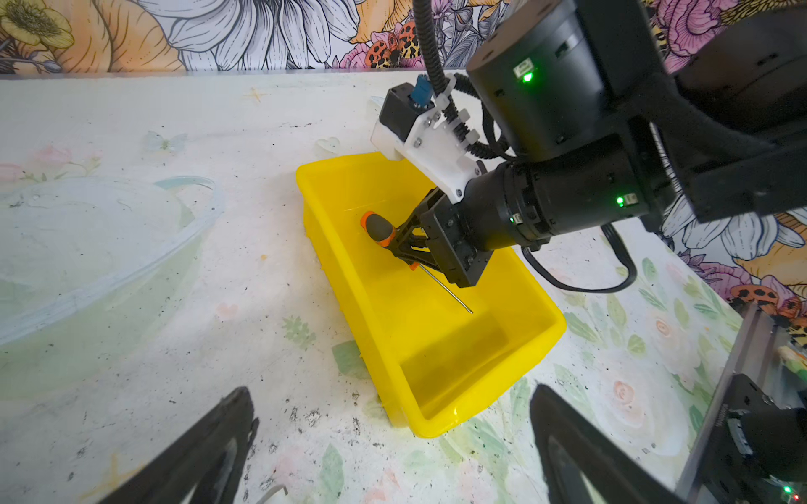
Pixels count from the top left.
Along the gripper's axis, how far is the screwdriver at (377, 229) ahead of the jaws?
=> 0.235 metres
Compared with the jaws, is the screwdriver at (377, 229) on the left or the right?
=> left
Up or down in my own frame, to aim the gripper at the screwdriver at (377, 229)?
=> down
